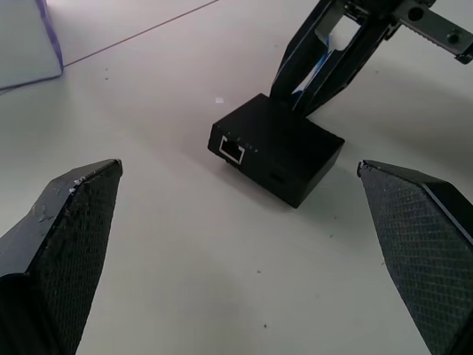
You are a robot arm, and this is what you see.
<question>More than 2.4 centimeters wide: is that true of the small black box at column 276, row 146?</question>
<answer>yes</answer>
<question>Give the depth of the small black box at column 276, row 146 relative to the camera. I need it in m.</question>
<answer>0.171 meters</answer>
